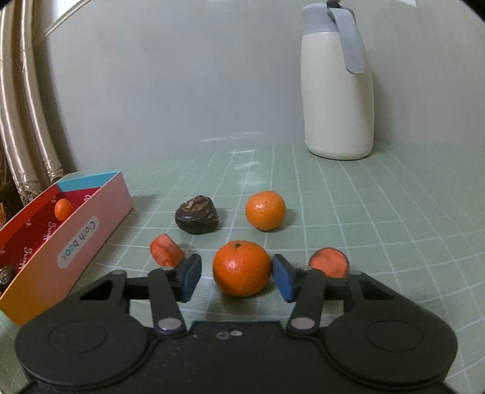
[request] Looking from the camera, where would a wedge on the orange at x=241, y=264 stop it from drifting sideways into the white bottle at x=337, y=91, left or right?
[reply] right
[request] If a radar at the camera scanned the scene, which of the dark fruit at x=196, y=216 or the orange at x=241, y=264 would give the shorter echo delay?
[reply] the orange
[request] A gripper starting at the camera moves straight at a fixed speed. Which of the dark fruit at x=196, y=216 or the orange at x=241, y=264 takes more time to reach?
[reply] the dark fruit
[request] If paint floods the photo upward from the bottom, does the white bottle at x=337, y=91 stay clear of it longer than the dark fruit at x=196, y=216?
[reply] yes
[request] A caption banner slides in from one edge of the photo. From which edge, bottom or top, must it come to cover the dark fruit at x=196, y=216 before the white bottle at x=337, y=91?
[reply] bottom
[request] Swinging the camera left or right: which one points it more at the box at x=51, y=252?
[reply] left
